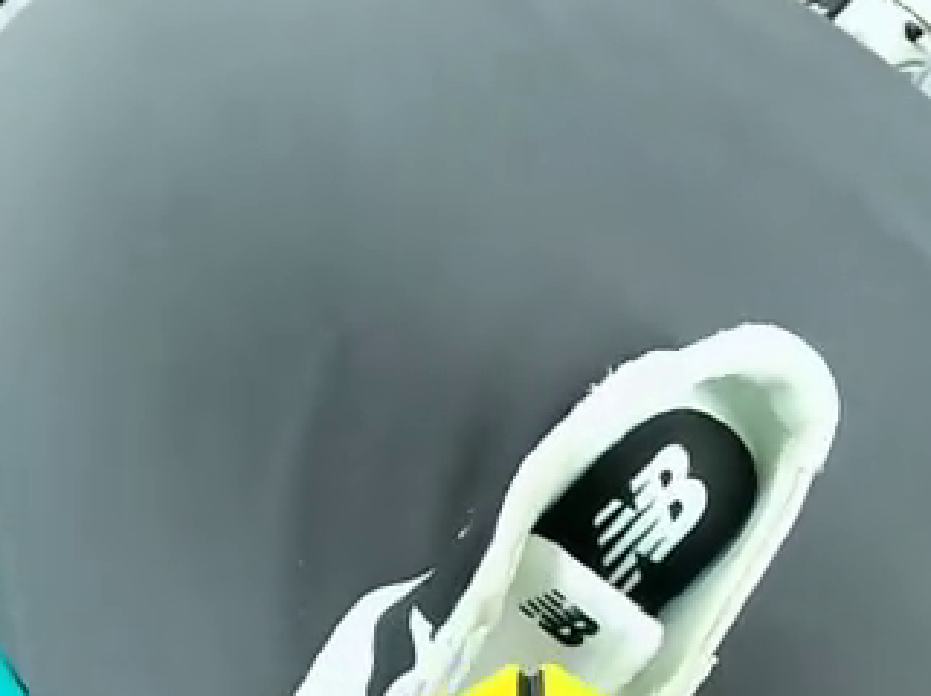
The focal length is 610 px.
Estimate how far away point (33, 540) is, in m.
0.255
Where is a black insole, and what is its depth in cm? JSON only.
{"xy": [651, 514], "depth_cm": 22.6}
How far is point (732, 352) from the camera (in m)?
0.172
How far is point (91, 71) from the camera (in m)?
0.320
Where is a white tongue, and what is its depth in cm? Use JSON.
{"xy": [569, 622], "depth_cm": 16.6}
